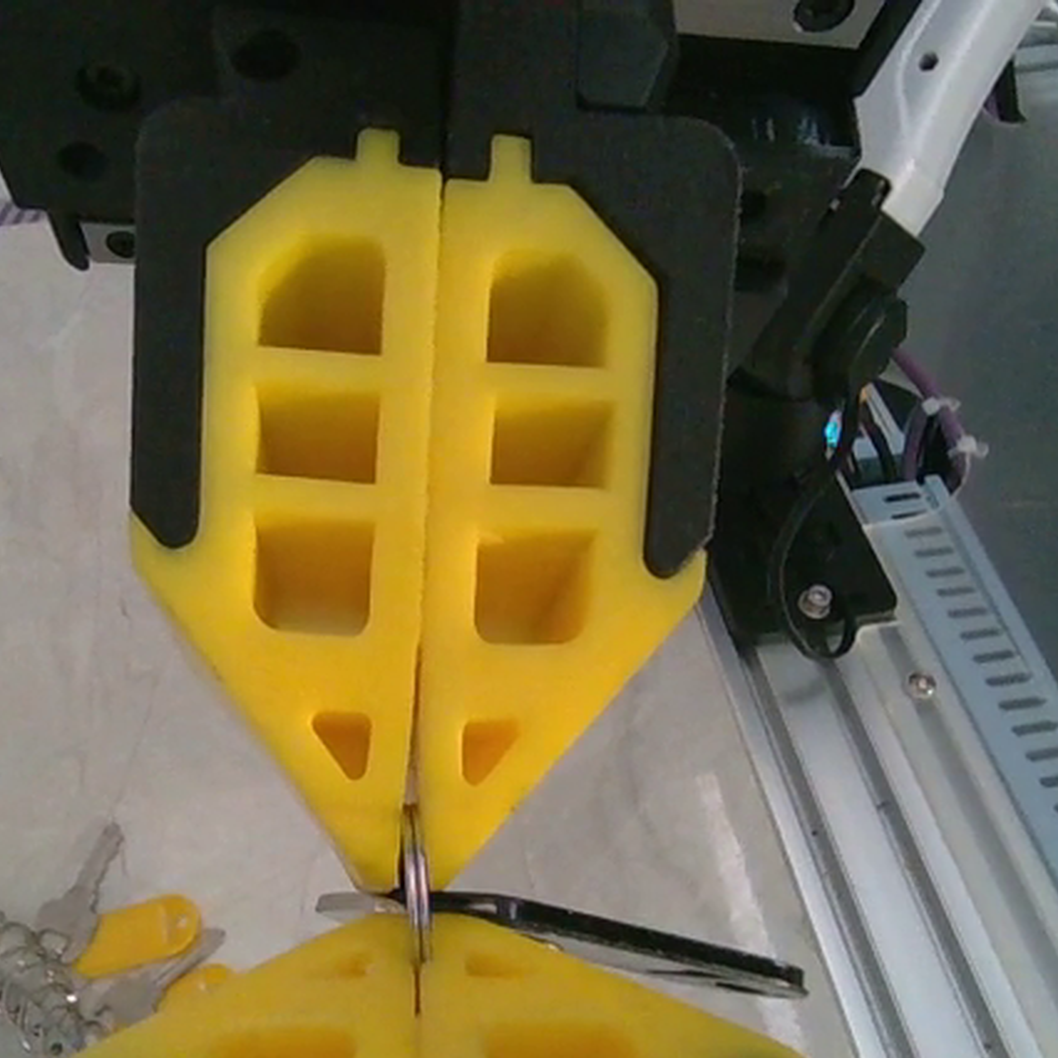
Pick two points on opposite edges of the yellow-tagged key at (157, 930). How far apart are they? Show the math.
Physical size ≈ 4.1 cm
Opposite edges: (88, 950), (200, 918)
Size in pixels = √((200 - 88)² + (950 - 918)²) = 116 px
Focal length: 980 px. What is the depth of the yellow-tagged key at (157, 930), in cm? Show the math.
Depth = focal length × physical size / size in pixels = 980 × 4.1 / 116 = 34.6 cm
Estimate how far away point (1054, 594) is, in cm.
40.7
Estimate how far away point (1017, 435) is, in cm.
45.6
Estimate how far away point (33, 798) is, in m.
0.38
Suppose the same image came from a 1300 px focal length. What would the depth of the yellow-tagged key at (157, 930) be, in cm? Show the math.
Depth = focal length × physical size / size in pixels = 1300 × 4.1 / 116 = 45.9 cm
